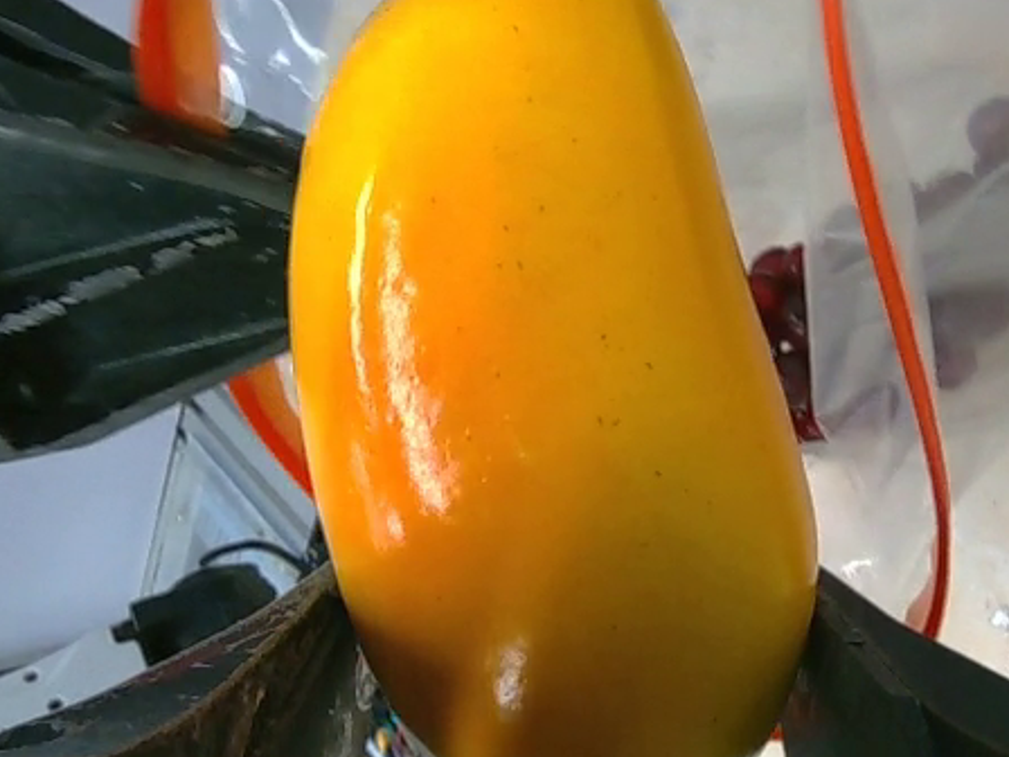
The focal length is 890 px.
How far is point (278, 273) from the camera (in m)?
0.139
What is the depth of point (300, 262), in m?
0.104
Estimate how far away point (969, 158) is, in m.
0.306
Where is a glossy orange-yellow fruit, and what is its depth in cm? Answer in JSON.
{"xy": [552, 390], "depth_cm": 9.4}
